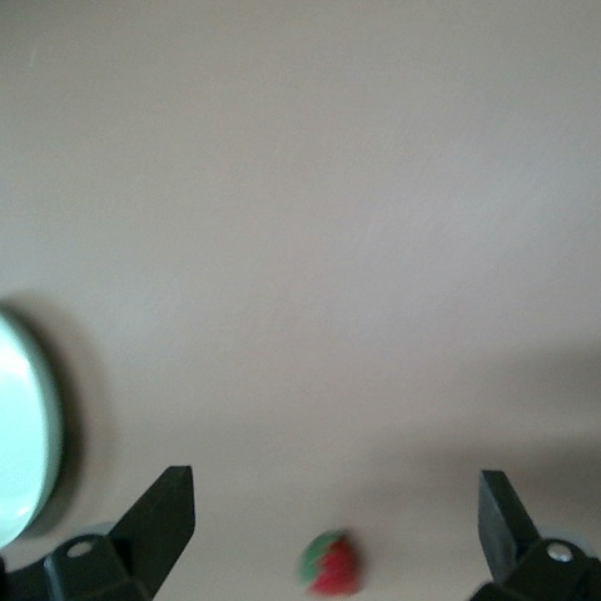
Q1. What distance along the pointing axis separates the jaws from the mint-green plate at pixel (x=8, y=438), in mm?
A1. 216 mm

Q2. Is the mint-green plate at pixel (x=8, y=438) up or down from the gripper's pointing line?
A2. down

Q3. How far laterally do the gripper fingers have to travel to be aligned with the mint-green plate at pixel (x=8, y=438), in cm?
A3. 27.9 cm to the left

